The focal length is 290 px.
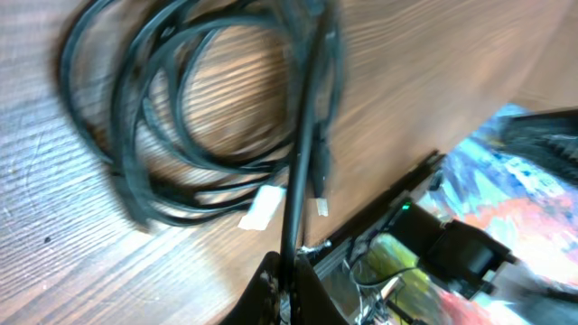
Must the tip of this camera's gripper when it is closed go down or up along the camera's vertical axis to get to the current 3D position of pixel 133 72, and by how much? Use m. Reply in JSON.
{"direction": "up", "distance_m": 0.072}

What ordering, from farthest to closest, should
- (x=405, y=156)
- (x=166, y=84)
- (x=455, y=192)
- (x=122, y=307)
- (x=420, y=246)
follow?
(x=455, y=192) → (x=405, y=156) → (x=420, y=246) → (x=122, y=307) → (x=166, y=84)

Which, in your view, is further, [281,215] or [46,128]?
[281,215]

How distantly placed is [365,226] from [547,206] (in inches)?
29.79

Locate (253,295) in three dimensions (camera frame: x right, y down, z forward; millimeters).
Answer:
(-8, 29, 64)

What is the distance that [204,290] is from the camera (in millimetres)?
263

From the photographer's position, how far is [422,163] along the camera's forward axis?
49.7 cm

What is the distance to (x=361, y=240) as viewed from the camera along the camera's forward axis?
41.2cm

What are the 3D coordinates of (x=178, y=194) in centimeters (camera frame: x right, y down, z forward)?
(-6.8, 1.9, 17.8)

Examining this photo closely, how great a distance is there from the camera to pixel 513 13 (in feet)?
1.29

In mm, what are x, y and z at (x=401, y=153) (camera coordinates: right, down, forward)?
(154, -14, 405)

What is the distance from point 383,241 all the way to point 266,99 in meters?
0.32

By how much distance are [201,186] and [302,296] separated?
0.450 ft

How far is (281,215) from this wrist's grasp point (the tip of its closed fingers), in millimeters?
182

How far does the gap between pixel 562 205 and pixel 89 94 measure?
3.558 ft

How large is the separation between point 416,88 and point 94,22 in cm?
30.5

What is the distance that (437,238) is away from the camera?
1.261 feet

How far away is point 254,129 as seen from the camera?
0.622 feet

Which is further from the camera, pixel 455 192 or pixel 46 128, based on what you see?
pixel 455 192

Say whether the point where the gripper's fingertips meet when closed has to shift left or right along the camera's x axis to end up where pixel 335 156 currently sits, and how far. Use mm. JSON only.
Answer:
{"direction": "right", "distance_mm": 45}

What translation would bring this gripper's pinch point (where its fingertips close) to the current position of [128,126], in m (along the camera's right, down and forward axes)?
(-0.073, -0.050, 0.039)

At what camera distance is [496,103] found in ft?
2.09

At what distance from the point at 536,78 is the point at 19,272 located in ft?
3.08

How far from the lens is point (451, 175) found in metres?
1.03

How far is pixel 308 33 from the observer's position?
17.3cm

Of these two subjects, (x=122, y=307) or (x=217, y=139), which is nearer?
(x=217, y=139)

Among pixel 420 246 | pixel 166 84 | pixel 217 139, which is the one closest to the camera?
pixel 166 84
